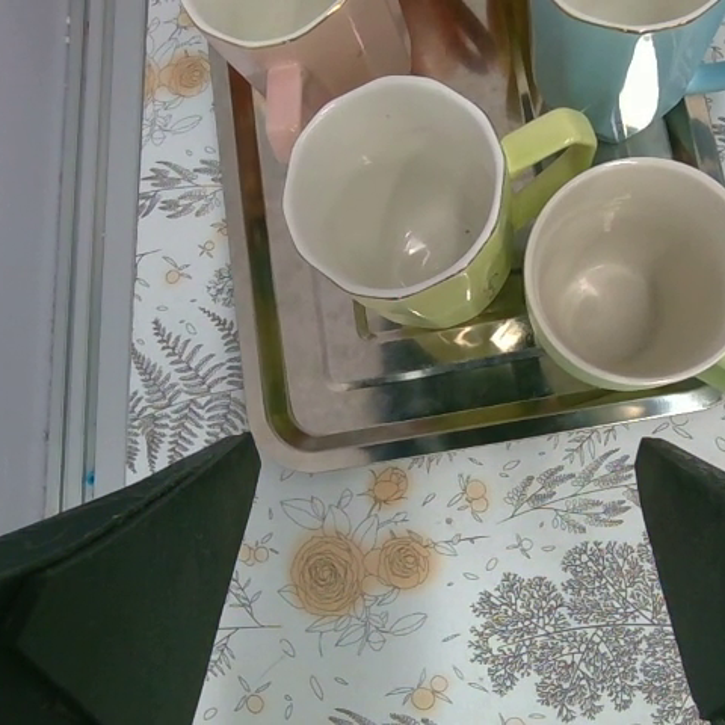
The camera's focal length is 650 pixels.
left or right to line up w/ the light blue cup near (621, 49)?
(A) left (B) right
(B) right
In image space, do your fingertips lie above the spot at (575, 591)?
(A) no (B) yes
(B) yes
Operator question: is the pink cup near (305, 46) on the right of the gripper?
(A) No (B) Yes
(A) No
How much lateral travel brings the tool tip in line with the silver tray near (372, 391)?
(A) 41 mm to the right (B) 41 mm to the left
(B) 41 mm to the left
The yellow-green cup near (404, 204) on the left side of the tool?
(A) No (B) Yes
(B) Yes
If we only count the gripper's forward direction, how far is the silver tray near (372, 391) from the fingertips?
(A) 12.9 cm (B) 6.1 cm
(A) 12.9 cm
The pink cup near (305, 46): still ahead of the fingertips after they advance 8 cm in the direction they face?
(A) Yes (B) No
(A) Yes
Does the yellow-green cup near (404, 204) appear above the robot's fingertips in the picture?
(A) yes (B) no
(A) yes
